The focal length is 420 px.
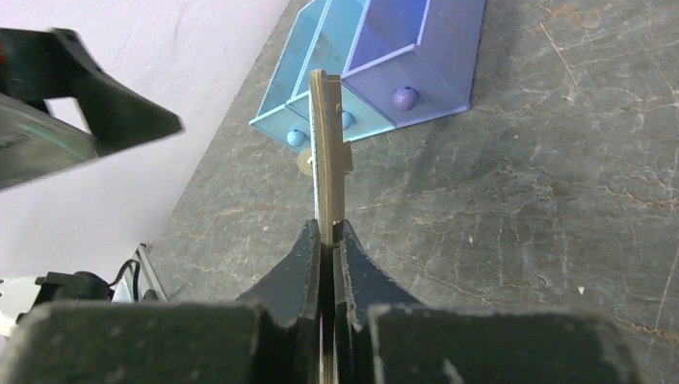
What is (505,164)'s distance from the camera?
27.4 cm

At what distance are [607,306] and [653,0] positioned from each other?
186mm

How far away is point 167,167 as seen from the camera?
829mm

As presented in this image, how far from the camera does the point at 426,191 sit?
1.035ft

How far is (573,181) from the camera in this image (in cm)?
23.5

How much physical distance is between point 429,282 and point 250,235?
0.273 meters

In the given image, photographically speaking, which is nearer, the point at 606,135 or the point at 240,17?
the point at 606,135

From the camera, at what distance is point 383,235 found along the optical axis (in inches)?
12.94

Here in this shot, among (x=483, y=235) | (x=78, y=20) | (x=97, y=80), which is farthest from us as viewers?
(x=78, y=20)

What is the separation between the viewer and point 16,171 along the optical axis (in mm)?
220

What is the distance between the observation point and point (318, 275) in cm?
9.4

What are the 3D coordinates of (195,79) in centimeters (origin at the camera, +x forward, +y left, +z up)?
(82.5, 29.0, 22.7)

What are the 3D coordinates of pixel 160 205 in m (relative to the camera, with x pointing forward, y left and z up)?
(0.836, 0.362, -0.027)

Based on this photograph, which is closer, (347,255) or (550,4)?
(347,255)

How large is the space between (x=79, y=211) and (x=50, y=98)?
55.2cm

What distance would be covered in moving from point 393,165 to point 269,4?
67.3cm

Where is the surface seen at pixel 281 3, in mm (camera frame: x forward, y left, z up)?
(895, 126, 413)

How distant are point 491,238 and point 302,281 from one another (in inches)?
7.74

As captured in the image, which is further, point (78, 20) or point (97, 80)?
point (78, 20)

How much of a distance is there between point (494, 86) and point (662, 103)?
0.370ft

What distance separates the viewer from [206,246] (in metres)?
0.578

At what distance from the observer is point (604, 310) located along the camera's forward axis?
19.7 centimetres

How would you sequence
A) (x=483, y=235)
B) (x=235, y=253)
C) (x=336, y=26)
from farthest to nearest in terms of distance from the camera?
(x=235, y=253), (x=336, y=26), (x=483, y=235)
